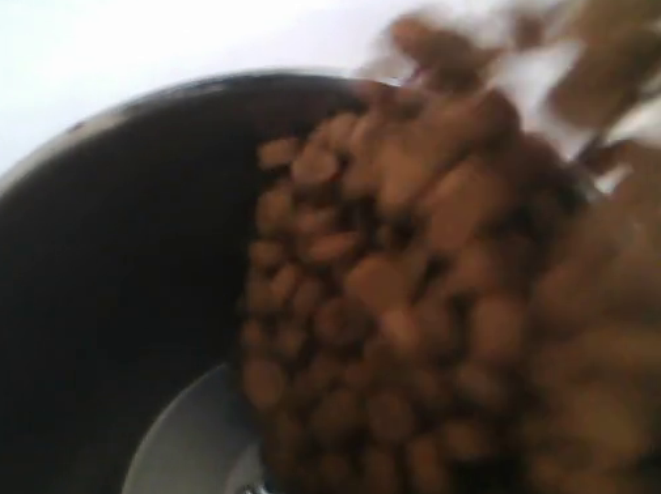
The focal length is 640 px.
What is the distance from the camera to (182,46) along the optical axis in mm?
316

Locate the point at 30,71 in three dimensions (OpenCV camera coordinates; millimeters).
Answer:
(-143, -84, 303)

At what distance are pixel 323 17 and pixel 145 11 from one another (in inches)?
3.51

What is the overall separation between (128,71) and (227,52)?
4.9 centimetres

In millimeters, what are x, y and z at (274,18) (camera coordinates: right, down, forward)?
(-29, -116, 327)

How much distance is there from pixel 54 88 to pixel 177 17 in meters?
0.069

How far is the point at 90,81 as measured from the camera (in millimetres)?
308

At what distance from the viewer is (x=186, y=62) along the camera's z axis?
316 mm

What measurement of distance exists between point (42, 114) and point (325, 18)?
148 millimetres

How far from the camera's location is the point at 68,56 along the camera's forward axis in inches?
12.06

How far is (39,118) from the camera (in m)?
0.303

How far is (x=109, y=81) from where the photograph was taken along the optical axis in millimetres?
309

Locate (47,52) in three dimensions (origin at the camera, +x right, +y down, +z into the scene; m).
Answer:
(-0.136, -0.093, 0.305)

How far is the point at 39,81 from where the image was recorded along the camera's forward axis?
30.4cm

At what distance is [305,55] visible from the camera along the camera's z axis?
33.1 centimetres

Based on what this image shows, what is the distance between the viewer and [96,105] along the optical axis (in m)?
0.308
